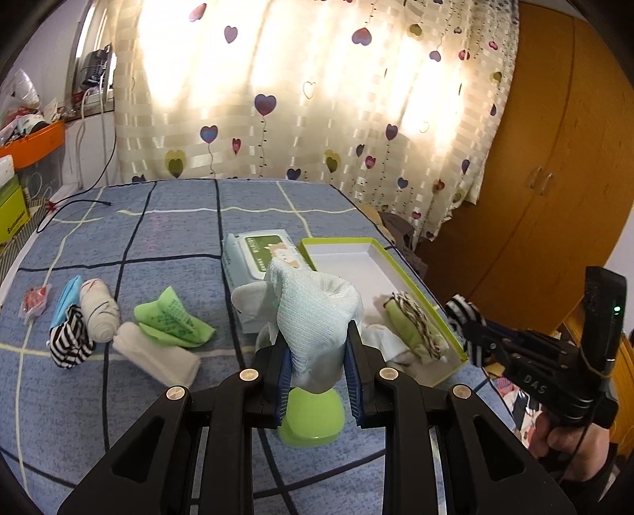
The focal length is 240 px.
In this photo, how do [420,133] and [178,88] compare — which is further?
[420,133]

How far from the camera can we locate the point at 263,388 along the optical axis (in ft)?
0.249

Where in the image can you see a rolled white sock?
[99, 313]

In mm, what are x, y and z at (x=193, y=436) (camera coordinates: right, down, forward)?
(-40, 55, 58)

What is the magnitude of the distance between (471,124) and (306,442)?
107.9 cm

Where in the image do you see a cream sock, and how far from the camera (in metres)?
(155, 359), 0.192 metres

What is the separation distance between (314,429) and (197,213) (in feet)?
1.396

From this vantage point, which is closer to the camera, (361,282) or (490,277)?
(361,282)

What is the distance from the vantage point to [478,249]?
89.1cm

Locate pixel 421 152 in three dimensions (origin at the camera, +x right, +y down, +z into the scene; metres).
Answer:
(0.414, -0.441, 0.813)

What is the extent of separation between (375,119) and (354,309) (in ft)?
2.594

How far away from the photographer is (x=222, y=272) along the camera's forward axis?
0.334 meters

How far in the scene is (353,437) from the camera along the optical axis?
0.671ft

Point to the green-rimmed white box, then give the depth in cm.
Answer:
(349,258), 44.0 cm

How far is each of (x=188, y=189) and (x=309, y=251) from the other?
33.6cm

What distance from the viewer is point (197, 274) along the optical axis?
1.042 feet

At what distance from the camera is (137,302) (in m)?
0.254

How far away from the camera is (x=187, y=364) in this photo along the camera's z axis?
0.204 m

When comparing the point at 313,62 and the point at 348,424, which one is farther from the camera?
the point at 313,62

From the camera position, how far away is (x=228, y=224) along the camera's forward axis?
0.430m

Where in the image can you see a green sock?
(170, 317)
